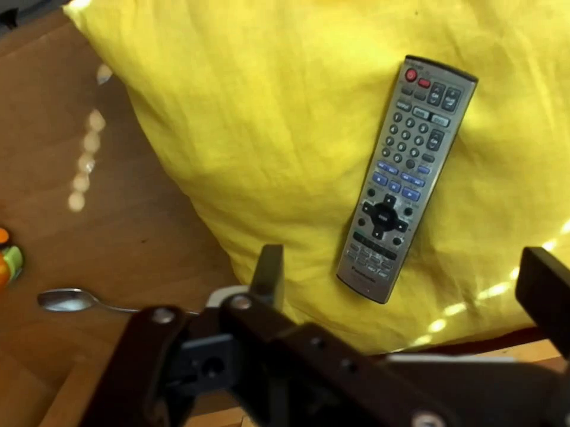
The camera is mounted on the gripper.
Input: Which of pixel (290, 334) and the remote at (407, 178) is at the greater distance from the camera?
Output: The remote at (407, 178).
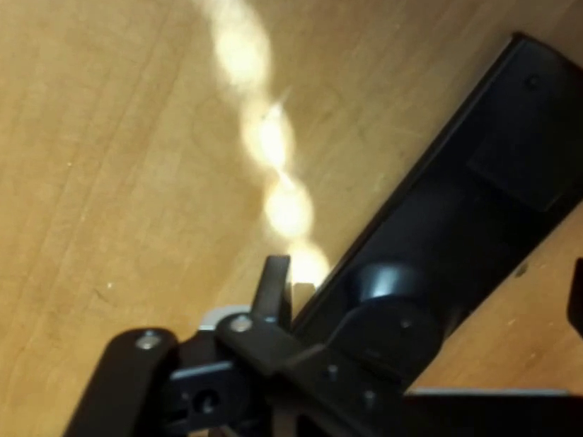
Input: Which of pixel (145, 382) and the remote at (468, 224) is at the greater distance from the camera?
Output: The remote at (468, 224).
